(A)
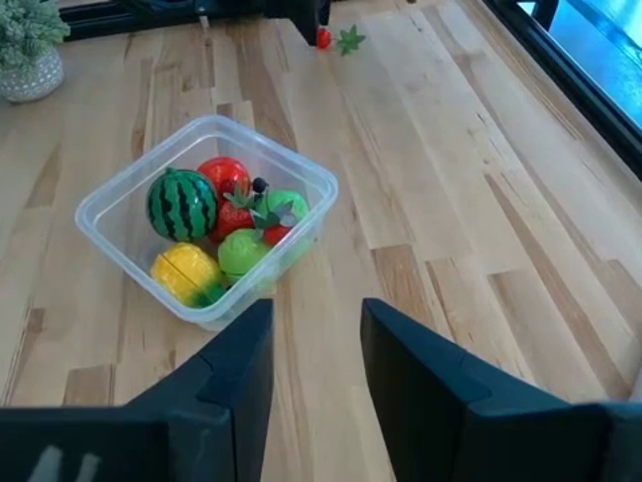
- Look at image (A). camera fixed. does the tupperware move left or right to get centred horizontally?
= right
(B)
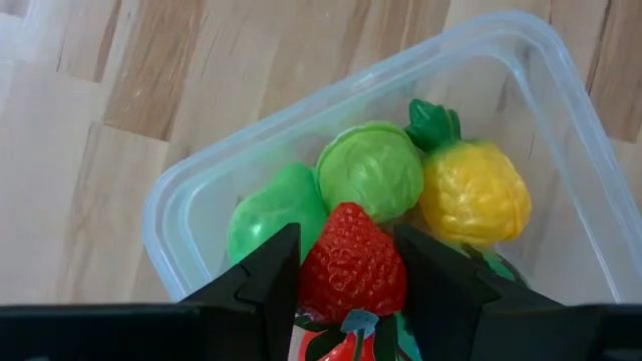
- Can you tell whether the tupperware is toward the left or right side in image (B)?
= right
